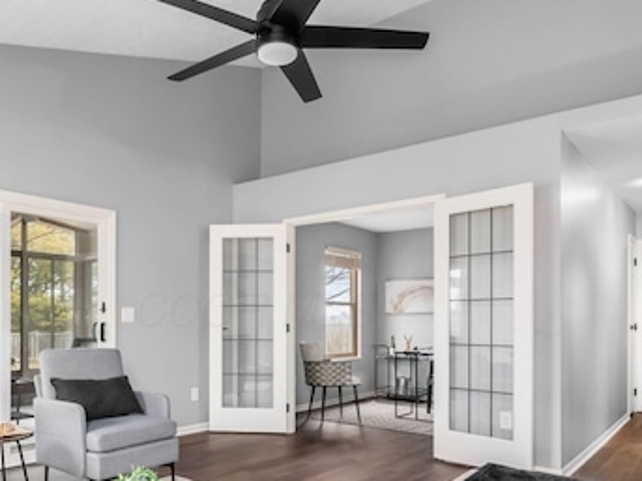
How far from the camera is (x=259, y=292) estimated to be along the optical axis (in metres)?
5.85

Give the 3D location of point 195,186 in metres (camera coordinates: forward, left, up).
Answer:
(5.89, 1.29, 0.54)

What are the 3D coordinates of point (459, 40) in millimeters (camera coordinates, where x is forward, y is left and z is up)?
(5513, -1181, 1721)

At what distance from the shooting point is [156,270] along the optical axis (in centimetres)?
538

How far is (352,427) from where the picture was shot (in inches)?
236

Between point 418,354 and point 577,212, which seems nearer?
point 577,212

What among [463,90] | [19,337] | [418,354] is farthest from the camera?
[418,354]

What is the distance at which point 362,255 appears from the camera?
8.52 metres

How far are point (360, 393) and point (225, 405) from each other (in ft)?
9.57

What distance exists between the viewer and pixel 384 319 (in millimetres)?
8734

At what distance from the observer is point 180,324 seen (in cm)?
552

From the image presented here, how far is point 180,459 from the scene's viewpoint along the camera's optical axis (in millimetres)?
4441

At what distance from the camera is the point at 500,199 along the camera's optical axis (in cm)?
456

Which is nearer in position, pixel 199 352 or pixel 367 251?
pixel 199 352

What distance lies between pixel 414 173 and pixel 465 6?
5.07 feet

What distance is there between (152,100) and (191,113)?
0.49 meters

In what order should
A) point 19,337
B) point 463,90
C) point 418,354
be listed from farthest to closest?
point 418,354
point 463,90
point 19,337

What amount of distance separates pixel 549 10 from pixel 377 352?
16.6 feet

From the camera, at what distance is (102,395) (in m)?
3.71

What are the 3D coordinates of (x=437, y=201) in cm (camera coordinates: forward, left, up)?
(497, -93, 30)

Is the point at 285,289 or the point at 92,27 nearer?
the point at 92,27

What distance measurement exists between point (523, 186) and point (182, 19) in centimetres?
286

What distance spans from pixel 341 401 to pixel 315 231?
219 centimetres
